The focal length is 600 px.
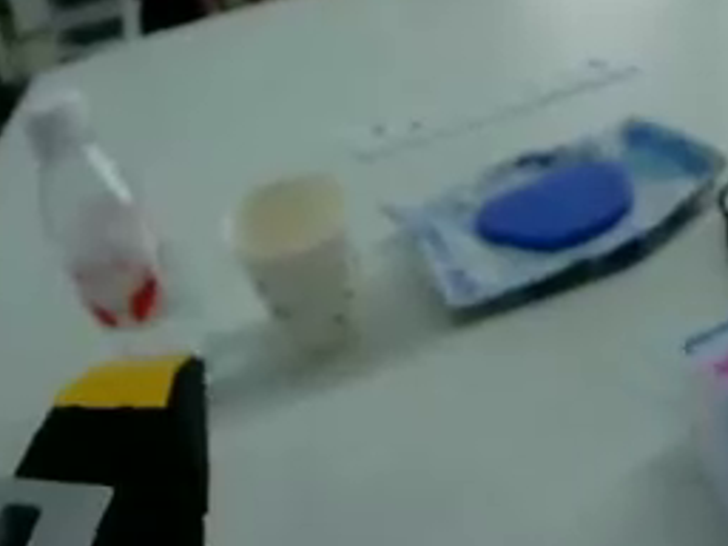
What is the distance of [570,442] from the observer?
262 mm

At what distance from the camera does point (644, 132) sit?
15.56 inches

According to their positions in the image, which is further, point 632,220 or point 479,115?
point 479,115

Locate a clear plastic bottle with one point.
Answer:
[95, 211]

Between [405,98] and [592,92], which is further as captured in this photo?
[405,98]

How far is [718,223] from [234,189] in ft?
1.216

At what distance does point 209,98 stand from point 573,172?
1.449 ft

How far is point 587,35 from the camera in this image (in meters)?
0.598

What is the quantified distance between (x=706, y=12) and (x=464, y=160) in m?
0.416

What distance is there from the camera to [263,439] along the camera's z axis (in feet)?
1.001

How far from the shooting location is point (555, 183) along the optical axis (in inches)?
15.51

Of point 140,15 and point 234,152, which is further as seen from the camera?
point 140,15

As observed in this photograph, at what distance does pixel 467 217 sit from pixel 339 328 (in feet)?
0.394

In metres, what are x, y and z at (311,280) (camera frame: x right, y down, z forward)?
(-0.027, 0.004, 0.305)

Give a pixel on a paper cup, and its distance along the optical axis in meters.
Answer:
[294,245], 0.300 meters

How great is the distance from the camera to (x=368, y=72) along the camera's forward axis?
2.071 ft

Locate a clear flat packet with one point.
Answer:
(555, 203)

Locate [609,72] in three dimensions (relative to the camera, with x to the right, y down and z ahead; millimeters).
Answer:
(233, -188, 518)

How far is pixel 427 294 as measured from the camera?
1.175 feet

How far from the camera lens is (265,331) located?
364 millimetres
